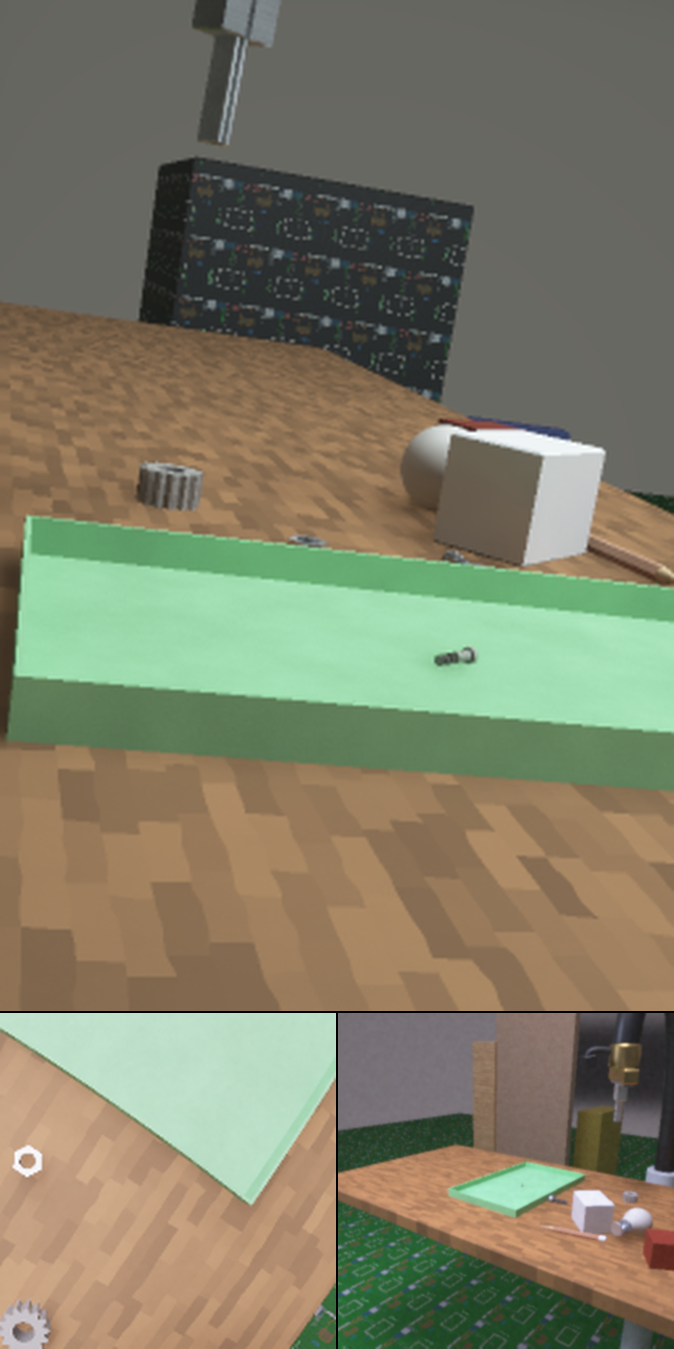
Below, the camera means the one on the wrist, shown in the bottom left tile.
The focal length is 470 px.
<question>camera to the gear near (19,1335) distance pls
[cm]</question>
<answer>27.6 cm</answer>
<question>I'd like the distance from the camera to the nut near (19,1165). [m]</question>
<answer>0.269 m</answer>
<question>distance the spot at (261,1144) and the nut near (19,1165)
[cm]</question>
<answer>15.4 cm</answer>
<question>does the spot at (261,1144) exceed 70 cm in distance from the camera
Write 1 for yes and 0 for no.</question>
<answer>0</answer>
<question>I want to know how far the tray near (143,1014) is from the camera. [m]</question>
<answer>0.282 m</answer>
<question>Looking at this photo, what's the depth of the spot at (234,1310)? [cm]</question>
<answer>31.2 cm</answer>
